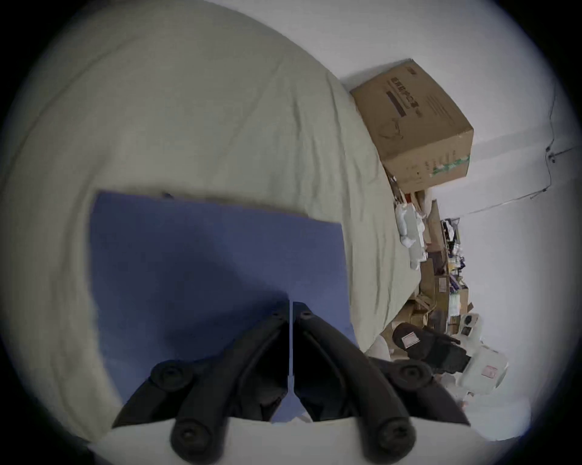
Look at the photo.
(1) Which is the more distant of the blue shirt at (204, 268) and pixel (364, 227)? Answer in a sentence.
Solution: Ranking the blue shirt at (204, 268) and pixel (364, 227) by depth, the farther comes out as pixel (364, 227).
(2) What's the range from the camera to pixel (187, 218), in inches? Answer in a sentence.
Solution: In this image, the depth of pixel (187, 218) is roughly 4.0 in.
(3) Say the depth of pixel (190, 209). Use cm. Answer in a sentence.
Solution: From where the picture was taken, pixel (190, 209) is about 10.3 cm away.
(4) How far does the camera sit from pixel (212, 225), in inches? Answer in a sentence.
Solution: In camera coordinates, pixel (212, 225) has a depth of 4.4 in.
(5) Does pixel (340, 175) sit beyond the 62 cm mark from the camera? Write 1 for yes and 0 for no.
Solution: 0
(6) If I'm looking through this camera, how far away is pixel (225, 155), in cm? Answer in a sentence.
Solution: From where the picture was taken, pixel (225, 155) is about 14.5 cm away.
